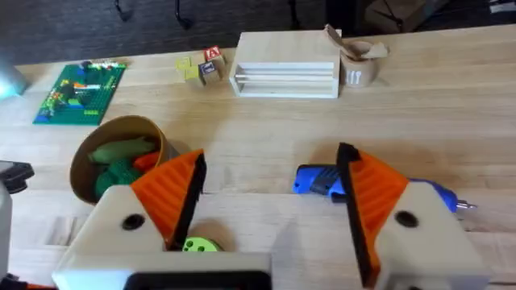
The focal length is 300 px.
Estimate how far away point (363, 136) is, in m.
0.471
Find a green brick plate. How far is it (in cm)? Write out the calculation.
Location: (79, 92)
Opposite edges: (54, 82), (107, 106)
Span in the image = √((107 - 54)² + (106 - 82)²) = 58 px
True span ≈ 12.5 cm
Depth = focal length · true span / span in the image = 300 · 12.5 / 58 = 64.7 cm
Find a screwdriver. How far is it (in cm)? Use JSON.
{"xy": [323, 181], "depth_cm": 41.2}
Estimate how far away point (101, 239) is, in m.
0.105
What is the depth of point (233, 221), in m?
0.441
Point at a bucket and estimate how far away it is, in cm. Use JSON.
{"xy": [117, 157], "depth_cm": 44.2}
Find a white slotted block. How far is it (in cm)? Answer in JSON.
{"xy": [284, 66], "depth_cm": 50.9}
